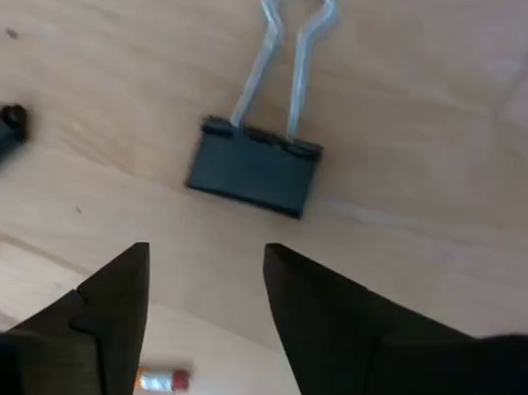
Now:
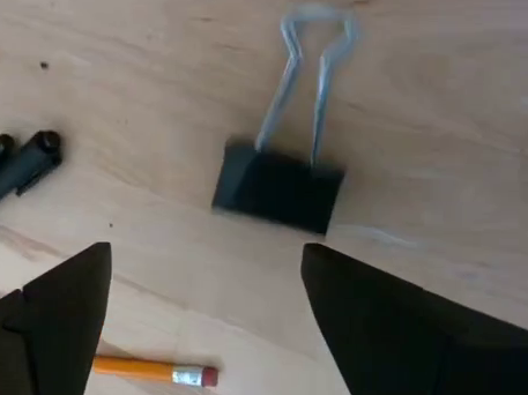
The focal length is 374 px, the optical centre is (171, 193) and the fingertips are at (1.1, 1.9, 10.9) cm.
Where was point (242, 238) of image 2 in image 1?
[214, 221]
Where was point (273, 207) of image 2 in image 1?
[248, 185]
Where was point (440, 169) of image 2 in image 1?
[416, 140]
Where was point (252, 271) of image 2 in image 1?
[224, 260]
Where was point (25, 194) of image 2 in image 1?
out of view
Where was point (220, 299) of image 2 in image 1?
[188, 291]
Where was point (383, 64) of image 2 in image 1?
[360, 32]
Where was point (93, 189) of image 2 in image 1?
[59, 170]
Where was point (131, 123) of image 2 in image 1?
[102, 95]
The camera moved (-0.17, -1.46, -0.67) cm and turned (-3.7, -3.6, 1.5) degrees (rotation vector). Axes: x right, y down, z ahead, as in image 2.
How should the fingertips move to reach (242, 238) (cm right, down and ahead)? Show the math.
In image 1: (214, 221)
Lens distortion: small
Corrected for the turn = (214, 221) rotated by (3.7, 3.6, -1.5) degrees = (238, 195)
Parallax in y = 195 - 238 = -43 px
Pixels from centre = 195 - 193 = 2 px
Depth = (focal length * move down - pixels from centre * move ahead) / parallax = (374 * (-1.46) - 2 * (-0.67)) / (-43) = (-546.04 - (-1.34)) / (-43) = -544.7 / (-43) = 12.7 cm
Right of the camera = (x - centre x) * depth / focal length = (242 - 171) * 12.7 / 374 = 2.4 cm
Down from the camera = (y - centre y) * depth / focal length = (238 - 193) * 12.7 / 374 = 1.5 cm
Offset = (right, down, depth) - fingertips = (2.4, 1.5, 12.7) - (1.1, 1.9, 10.9) = (1.3, -0.4, 1.8) cm
Between the fingers? no
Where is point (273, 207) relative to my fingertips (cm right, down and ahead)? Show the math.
In image 1: (248, 185)
Lens distortion: small
Corrected for the turn = (248, 185) rotated by (3.7, 3.6, -1.5) degrees = (273, 158)
Parallax in y = 158 - 207 = -49 px
Pixels from centre = 158 - 193 = -35 px
Depth = (focal length * move down - pixels from centre * move ahead) / parallax = (374 * (-1.46) - (-35) * (-0.67)) / (-49) = (-546.04 - 23.45) / (-49) = -569.49 / (-49) = 11.6 cm
Right of the camera = (x - centre x) * depth / focal length = (273 - 171) * 11.6 / 374 = 3.2 cm
Down from the camera = (y - centre y) * depth / focal length = (207 - 193) * 11.6 / 374 = 0.4 cm
Offset = (right, down, depth) - fingertips = (3.2, 0.4, 11.6) - (1.1, 1.9, 10.9) = (2.1, -1.5, 0.7) cm
Between the fingers? maybe
